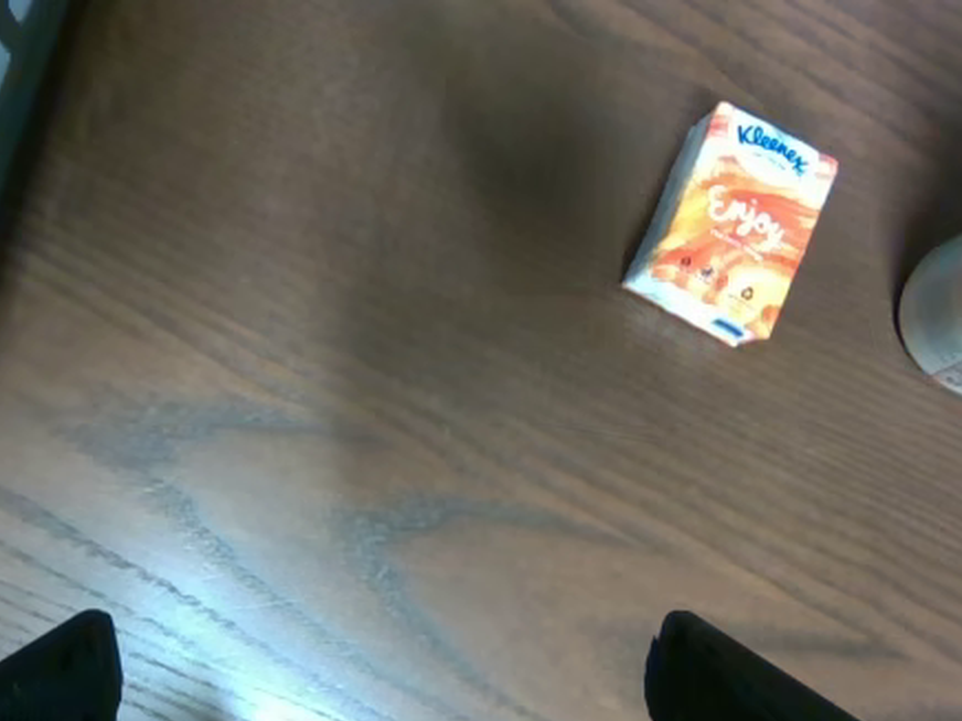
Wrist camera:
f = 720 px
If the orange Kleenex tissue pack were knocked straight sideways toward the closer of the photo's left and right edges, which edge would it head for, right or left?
Right.
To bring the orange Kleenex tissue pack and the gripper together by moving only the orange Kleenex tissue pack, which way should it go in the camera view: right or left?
Left.
